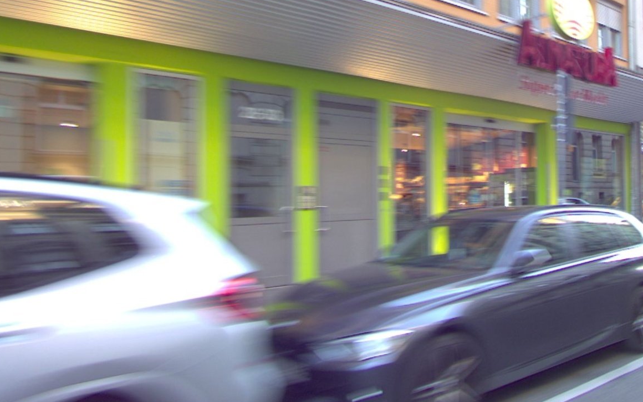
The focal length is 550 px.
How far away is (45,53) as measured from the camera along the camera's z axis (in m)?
6.83

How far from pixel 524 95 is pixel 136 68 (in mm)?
7719

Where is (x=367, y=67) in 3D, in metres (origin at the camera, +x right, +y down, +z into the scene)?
(0.75, -2.09, 8.82)

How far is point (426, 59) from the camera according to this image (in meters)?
8.88

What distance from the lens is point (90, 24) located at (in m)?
6.71

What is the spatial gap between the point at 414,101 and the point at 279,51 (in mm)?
3035

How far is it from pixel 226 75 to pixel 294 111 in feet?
3.78

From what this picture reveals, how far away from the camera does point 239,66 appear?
26.2 ft

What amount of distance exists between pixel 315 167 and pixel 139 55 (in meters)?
2.93

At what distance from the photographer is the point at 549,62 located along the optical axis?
9211 millimetres

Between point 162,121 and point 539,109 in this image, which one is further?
point 539,109

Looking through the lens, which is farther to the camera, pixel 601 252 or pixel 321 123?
pixel 321 123

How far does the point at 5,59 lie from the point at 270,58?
3195 mm

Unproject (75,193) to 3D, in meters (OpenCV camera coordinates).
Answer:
(-1.08, -0.04, 2.61)

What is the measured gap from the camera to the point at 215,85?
25.6ft

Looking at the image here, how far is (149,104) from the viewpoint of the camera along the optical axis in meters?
9.14

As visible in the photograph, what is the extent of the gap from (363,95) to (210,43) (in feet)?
9.16

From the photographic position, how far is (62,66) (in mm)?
7016

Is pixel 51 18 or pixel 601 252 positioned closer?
pixel 601 252

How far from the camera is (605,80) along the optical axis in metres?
10.5

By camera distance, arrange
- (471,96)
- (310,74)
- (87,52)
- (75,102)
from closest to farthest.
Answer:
(87,52) → (310,74) → (471,96) → (75,102)

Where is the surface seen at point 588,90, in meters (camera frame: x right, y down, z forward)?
(5.25, -2.10, 10.20)

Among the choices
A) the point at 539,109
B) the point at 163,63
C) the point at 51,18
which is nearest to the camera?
the point at 51,18
